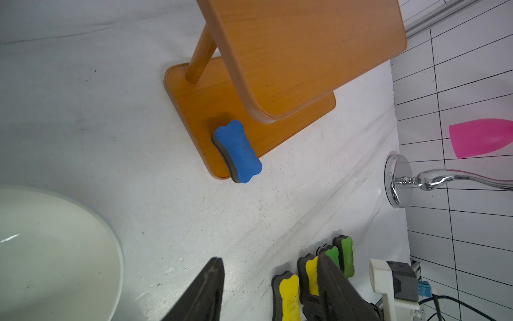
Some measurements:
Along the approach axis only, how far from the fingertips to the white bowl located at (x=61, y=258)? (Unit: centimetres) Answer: 3.8 centimetres.
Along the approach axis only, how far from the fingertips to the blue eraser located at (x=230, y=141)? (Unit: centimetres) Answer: 13.8 centimetres.
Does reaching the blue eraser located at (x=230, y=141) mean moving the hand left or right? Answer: Left.
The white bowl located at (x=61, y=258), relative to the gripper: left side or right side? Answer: Left.
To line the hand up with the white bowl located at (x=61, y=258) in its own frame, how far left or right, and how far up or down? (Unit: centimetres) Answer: Left 17.1 centimetres / down 4.8 centimetres.
